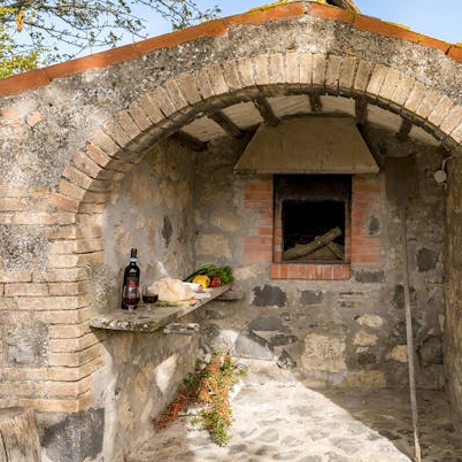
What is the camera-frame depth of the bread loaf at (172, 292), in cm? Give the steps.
Edge pixels: (149, 287), (195, 296)
Physical span across the line of sight ≈ 37.1 cm
Span in pixels = √((195 - 149)² + (296 - 287)²) = 47 px
Focal length ≈ 480 px
Distance from the camera = focal length · physical span / span in pixels = 480 · 37.1 / 47 = 378.9 cm
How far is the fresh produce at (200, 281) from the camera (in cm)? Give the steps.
Edge pixels: (192, 281), (209, 281)
Physical span across the line of sight ≈ 18.0 cm
Span in pixels = 209 - 192 = 17 px
Distance from the camera = focal length · physical span / span in pixels = 480 · 18.0 / 17 = 508.2 cm
